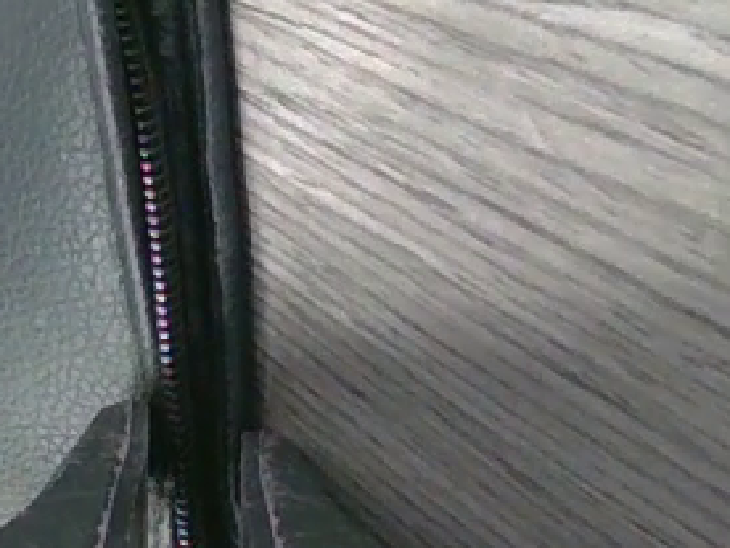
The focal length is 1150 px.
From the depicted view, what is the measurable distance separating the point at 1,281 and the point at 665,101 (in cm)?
10.7

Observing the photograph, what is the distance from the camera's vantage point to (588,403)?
4.26 inches

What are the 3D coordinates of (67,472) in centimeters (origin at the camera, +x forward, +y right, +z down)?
(11.8, -3.2, 2.1)

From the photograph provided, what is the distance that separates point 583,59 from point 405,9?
22 millimetres

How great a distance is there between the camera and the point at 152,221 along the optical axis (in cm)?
14.0

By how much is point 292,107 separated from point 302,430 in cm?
4.1

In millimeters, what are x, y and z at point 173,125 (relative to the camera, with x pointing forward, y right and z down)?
(139, -24, -18)

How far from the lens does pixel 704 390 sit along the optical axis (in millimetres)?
98

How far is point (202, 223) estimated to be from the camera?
143mm

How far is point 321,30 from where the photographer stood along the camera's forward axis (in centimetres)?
12.4

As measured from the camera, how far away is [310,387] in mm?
141

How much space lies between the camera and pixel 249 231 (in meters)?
0.143

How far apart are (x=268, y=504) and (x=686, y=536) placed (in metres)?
0.039

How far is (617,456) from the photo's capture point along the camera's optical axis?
0.107 m

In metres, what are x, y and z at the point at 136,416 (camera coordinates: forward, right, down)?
(0.140, -0.029, 0.018)

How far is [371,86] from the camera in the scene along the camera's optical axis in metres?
0.120

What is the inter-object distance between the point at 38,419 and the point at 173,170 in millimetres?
51
